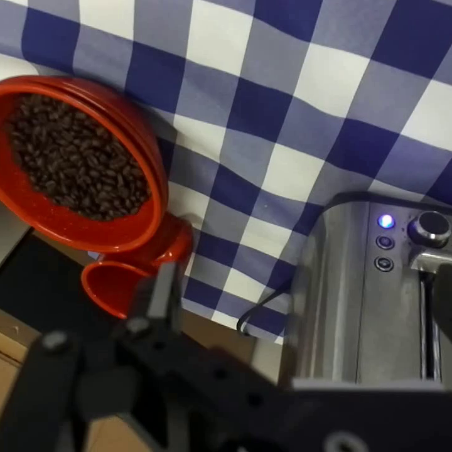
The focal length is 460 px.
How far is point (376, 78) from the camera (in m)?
0.298
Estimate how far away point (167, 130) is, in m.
0.377
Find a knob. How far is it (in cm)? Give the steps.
Location: (429, 228)
Opposite edges: (429, 211), (429, 247)
Span in the image = 247 - 211 = 36 px
Actual span ~ 2.5 cm
Depth = focal length * actual span / span in the image = 460 * 2.5 / 36 = 31.9 cm
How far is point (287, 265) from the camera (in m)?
0.453
